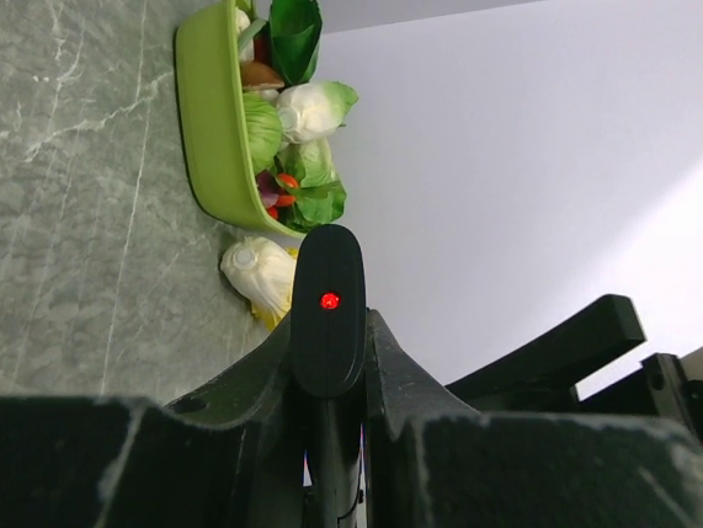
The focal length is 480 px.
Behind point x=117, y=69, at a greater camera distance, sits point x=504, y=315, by 0.401 m.
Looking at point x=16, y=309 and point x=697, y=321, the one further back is point x=697, y=321.
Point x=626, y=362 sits 0.803 m from the camera.
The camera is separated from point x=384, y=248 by 0.851 m.
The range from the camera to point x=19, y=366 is 0.275 m.
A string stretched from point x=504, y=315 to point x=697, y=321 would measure 0.318 m.
